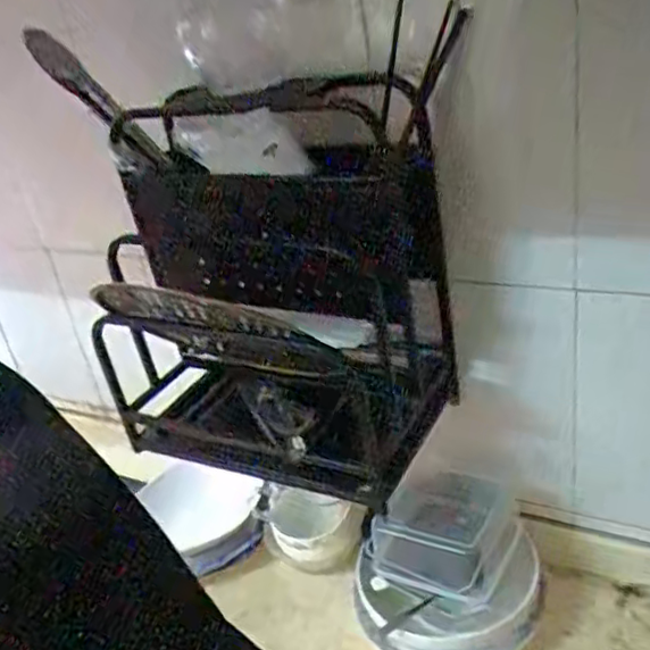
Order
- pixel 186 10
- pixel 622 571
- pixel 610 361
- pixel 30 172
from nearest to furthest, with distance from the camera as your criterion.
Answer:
pixel 186 10, pixel 610 361, pixel 622 571, pixel 30 172

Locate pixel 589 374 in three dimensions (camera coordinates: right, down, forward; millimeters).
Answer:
(295, 55, 773)

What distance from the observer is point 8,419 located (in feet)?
0.920

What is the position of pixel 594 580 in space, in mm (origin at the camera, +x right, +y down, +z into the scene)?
(328, 310, 839)

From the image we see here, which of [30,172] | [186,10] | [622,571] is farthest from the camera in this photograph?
[30,172]

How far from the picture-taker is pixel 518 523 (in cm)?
84.8

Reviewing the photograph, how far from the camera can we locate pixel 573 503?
0.845 meters

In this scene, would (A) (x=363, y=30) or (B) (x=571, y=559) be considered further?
(B) (x=571, y=559)

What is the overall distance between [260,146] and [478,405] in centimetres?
41.0

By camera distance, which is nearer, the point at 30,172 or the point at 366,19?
the point at 366,19

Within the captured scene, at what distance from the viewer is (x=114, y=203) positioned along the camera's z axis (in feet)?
3.217

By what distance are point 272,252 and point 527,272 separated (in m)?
0.270

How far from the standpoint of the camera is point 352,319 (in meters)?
0.732

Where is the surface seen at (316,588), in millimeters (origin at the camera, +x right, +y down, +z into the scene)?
(-11, 334, 888)

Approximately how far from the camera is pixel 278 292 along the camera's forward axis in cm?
78.6

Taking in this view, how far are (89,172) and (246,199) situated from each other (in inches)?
14.28

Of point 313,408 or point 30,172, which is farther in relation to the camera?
point 30,172

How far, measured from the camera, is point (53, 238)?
1.066 metres

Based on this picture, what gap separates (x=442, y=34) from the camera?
63.6cm

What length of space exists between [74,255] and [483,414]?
64.0 centimetres

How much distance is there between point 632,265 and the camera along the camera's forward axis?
64.7 centimetres

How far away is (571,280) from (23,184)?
0.788 metres

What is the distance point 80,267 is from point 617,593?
2.811ft
